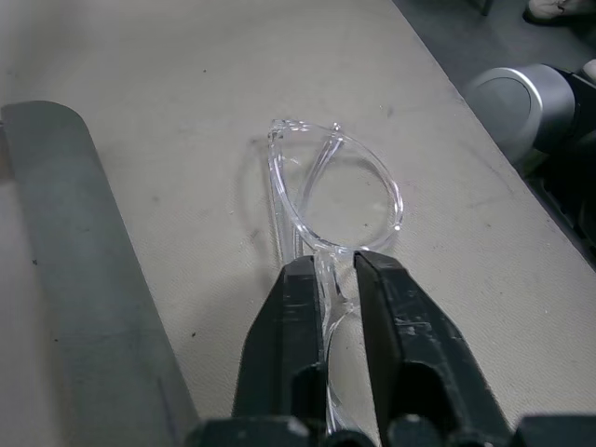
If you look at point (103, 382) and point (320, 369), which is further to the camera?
point (103, 382)

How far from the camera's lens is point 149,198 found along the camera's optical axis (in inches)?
5.34

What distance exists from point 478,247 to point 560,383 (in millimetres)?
50

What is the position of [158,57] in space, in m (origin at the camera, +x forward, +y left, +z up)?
(0.175, 0.067, 0.081)

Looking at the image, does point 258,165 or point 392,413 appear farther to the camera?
point 258,165

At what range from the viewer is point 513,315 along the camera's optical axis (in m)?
0.125

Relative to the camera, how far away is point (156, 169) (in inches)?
5.62

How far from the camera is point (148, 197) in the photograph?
136mm

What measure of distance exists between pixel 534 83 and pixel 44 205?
1.123ft

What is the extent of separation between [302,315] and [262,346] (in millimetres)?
10

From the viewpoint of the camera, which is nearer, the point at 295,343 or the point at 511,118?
the point at 295,343

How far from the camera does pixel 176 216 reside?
5.22 inches

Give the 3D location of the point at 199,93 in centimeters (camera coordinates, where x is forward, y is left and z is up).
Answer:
(16.4, 4.4, 5.9)

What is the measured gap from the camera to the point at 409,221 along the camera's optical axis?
0.141 m

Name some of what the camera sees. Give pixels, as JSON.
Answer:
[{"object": "glasses", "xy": [322, 200]}]

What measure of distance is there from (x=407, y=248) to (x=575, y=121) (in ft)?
0.831

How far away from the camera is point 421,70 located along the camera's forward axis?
180 mm

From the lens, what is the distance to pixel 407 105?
169mm
